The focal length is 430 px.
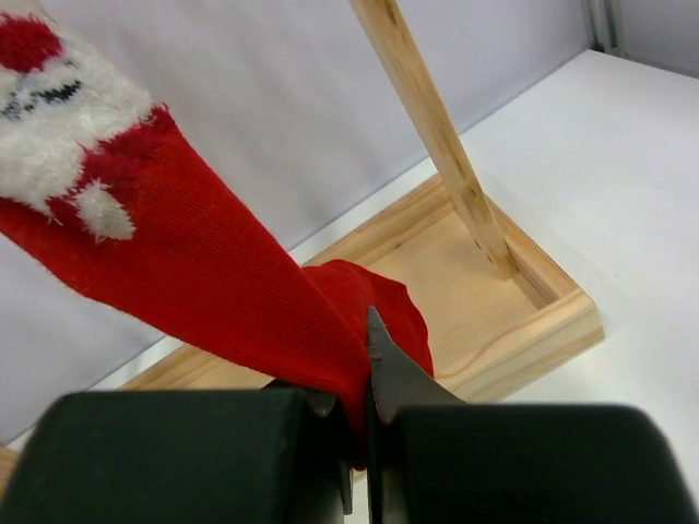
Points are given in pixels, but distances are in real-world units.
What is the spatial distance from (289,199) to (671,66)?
0.510 metres

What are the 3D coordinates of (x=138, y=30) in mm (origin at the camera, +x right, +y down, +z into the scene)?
(-236, -254, 459)

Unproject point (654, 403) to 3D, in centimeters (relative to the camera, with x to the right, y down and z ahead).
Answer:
(19.7, 9.2, 27.7)

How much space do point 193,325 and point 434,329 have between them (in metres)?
0.351

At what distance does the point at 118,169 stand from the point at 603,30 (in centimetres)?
69.1

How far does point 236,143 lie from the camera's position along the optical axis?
55.6cm

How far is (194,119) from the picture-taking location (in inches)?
20.74

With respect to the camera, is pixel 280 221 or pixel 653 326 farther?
pixel 280 221

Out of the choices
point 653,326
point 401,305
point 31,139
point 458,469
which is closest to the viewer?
point 458,469

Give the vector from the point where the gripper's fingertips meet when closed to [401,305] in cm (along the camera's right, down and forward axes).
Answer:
(1.7, -0.3, 1.8)

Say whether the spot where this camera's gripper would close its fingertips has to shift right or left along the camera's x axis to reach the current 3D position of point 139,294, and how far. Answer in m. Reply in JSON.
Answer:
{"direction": "left", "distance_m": 0.036}

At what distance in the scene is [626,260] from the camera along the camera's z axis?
0.349 m

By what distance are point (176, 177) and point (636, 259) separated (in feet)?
1.245

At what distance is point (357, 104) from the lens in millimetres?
566

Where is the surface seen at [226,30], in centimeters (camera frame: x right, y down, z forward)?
(-14.6, -26.4, 47.9)

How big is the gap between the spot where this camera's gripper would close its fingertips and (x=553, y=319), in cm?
20.2

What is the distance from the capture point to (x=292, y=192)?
61.6 centimetres

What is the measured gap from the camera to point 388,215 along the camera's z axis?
1.565 feet

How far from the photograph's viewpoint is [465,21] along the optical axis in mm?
539

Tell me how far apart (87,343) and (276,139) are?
0.455 m

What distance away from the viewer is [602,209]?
1.292 feet

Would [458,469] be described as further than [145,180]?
No

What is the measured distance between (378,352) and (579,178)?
1.352ft

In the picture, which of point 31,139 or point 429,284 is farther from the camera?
point 429,284

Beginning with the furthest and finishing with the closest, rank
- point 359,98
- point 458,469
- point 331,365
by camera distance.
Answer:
point 359,98
point 331,365
point 458,469

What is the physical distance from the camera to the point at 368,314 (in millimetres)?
137

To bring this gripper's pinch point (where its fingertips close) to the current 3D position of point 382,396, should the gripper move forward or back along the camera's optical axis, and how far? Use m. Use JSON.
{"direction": "back", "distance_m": 0.074}
